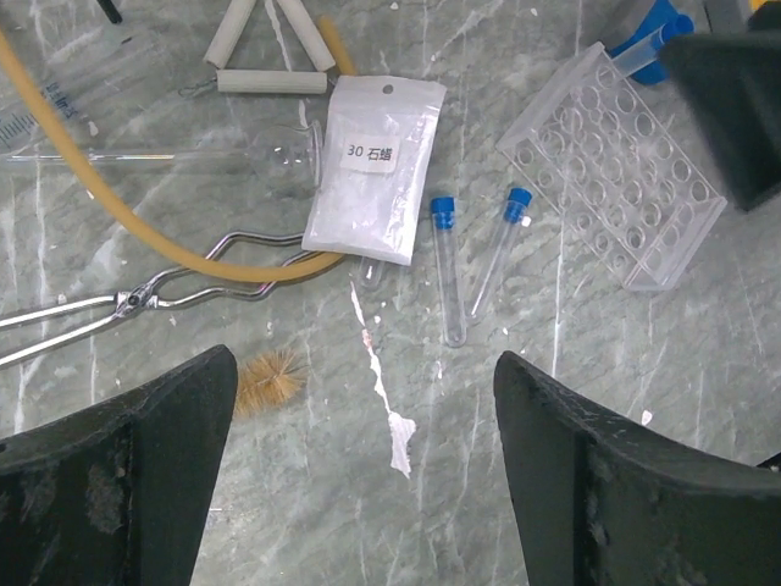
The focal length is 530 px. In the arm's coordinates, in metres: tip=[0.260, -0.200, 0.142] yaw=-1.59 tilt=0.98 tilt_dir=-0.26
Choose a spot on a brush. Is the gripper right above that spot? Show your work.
Brush: at (273, 375)
Spot straight below the gripper: (287, 339)
Error right in the image ~ -0.010 m
Error up in the image ~ -0.016 m
Image right, in the arm's axes = (cos(yaw), sin(yaw)) = (cos(-1.59), sin(-1.59)) = (-0.019, -1.000)
Image up, in the arm's axes = (-sin(yaw), cos(yaw)) = (1.000, -0.019)
Move = error right * image right + error up * image up = -0.010 * (-0.019, -1.000) + (-0.016) * (1.000, -0.019) = (-0.016, 0.010) m
Goal = tip + move = (0.260, -0.200) + (-0.016, 0.010) = (0.244, -0.190) m
Length of the move = sqrt((-0.016)**2 + 0.010**2) = 0.019 m
Lined up (within 0.02 m)? 0.019 < 0.02, so yes
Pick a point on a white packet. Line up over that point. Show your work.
White packet: at (385, 109)
Spot straight below the gripper: (287, 339)
Error right in the image ~ 0.041 m
Error up in the image ~ 0.119 m
Image right, in the arm's axes = (cos(yaw), sin(yaw)) = (cos(-1.59), sin(-1.59)) = (-0.019, -1.000)
Image up, in the arm's axes = (-sin(yaw), cos(yaw)) = (1.000, -0.019)
Move = error right * image right + error up * image up = 0.041 * (-0.019, -1.000) + 0.119 * (1.000, -0.019) = (0.118, -0.043) m
Goal = tip + move = (0.260, -0.200) + (0.118, -0.043) = (0.378, -0.243) m
Length of the move = sqrt(0.118**2 + (-0.043)**2) = 0.126 m
Already lined up (within 0.02 m)? 0.126 >= 0.02, so no
